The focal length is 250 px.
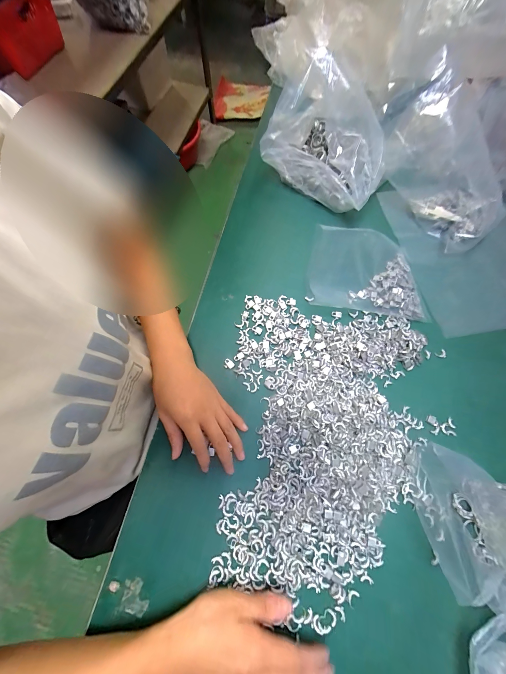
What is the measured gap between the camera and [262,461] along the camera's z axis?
12.14 inches

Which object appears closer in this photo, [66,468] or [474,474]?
[66,468]

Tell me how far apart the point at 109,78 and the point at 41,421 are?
1.631 m

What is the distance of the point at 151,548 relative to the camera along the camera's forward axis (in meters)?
0.274

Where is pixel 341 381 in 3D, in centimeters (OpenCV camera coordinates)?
(12.1, 6.2, 33.9)

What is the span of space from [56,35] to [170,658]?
1.648 m

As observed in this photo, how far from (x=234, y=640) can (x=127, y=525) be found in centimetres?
15.4

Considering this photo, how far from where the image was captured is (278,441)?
1.023ft

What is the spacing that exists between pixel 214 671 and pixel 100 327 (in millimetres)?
309

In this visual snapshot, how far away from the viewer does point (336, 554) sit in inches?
10.87

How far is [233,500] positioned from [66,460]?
0.608 feet

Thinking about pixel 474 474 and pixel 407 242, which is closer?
pixel 474 474

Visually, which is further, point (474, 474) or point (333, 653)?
point (474, 474)

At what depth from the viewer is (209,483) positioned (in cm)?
29.7

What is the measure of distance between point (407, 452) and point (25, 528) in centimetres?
133.4

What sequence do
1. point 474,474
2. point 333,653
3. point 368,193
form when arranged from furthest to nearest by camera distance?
1. point 368,193
2. point 474,474
3. point 333,653

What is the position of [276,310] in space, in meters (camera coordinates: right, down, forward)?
(0.036, -0.041, 0.383)

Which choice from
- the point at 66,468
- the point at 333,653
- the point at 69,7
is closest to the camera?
the point at 66,468

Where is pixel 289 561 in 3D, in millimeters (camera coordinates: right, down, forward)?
(40, 248, 271)

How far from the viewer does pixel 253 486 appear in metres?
0.297

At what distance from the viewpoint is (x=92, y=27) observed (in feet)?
3.317

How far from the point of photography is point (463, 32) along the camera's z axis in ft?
1.117

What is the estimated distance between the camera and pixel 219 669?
0.688 ft
